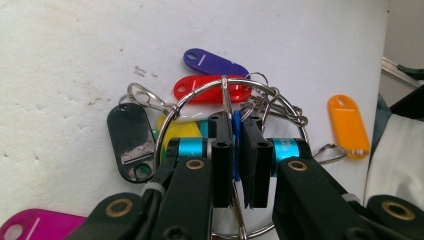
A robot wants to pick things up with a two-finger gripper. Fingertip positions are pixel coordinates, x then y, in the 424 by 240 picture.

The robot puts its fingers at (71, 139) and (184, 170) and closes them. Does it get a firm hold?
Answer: Yes

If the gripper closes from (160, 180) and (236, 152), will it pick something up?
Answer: No

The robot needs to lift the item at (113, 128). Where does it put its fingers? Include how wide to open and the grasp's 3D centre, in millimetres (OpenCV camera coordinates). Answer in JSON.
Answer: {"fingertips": [[95, 149], [170, 135]], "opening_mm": 41, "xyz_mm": [-43, 12, 121]}

